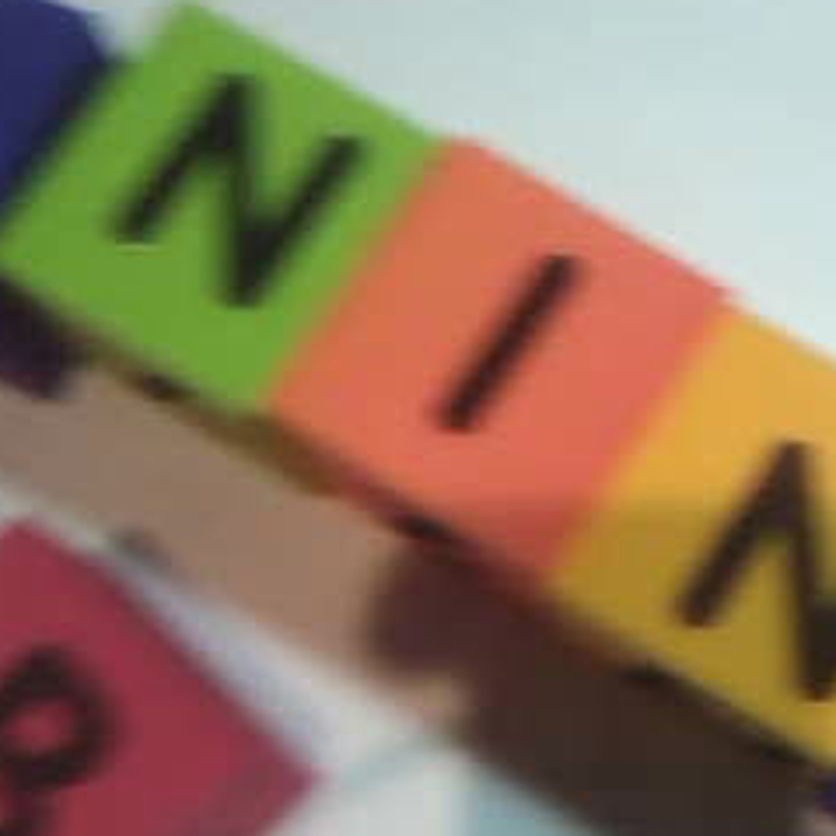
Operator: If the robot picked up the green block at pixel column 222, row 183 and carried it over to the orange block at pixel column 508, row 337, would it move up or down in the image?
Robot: down
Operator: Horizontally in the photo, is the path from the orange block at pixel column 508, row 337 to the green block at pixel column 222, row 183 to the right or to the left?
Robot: left
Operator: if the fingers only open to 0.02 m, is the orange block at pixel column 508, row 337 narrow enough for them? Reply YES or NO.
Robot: NO
